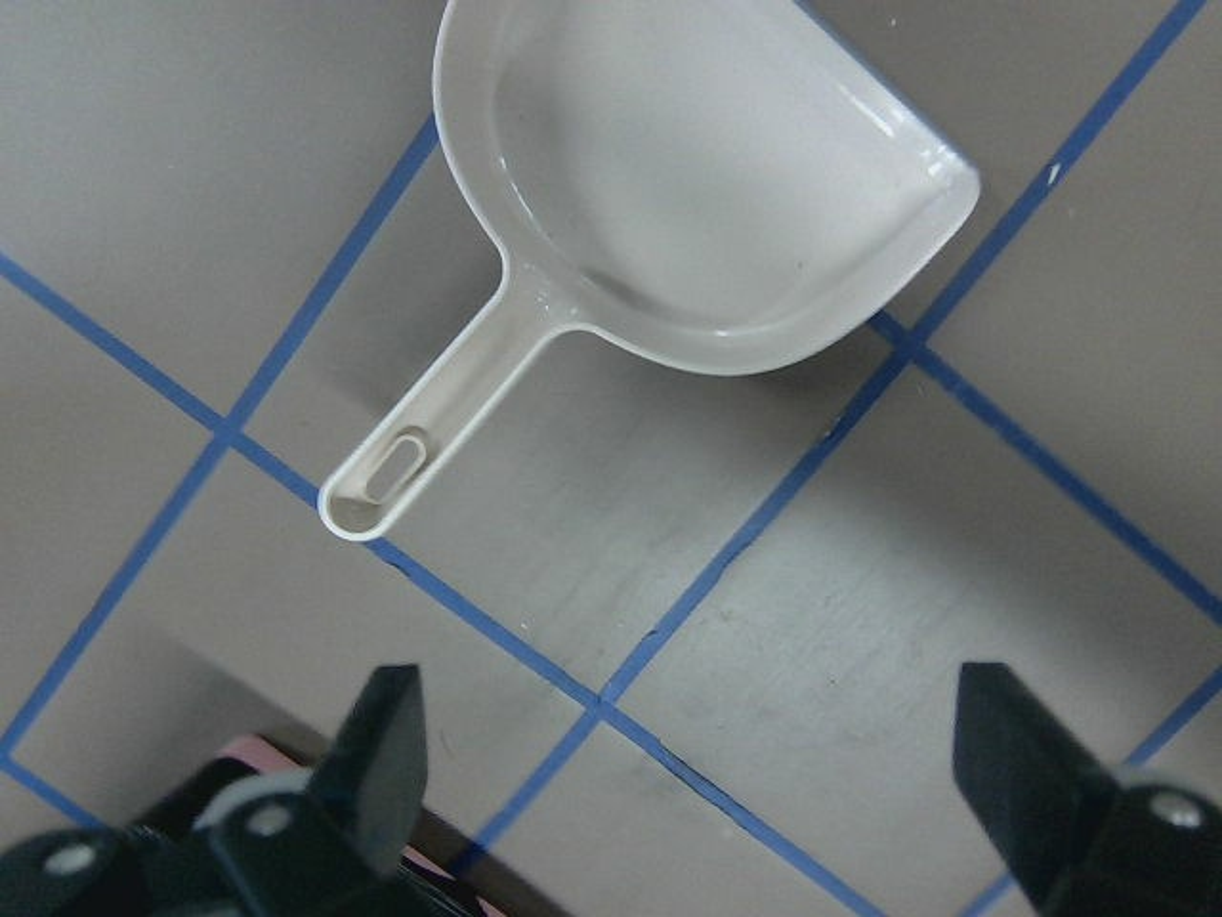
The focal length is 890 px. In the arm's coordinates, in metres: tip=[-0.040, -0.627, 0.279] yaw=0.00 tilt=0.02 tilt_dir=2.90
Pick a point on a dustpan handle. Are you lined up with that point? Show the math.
Dustpan handle: at (443, 409)
Spot straight below the gripper: (677, 420)
Offset right in the image ≈ -0.096 m
Offset up in the image ≈ 0.017 m
Image right, in the arm's axes = (cos(yaw), sin(yaw)) = (cos(0.00), sin(0.00)) = (1.000, 0.000)
Image up, in the arm's axes = (-sin(yaw), cos(yaw)) = (0.000, 1.000)
Move = offset right × image right + offset up × image up = -0.096 × (1.000, 0.000) + 0.017 × (0.000, 1.000) = (-0.096, 0.017) m
New position = tip + move = (-0.040, -0.627) + (-0.096, 0.017) = (-0.136, -0.610) m
Distance to move = √((-0.096)² + 0.017²) = 0.097 m
Lined up (within 0.02 m)? 0.097 ≥ 0.02, so no
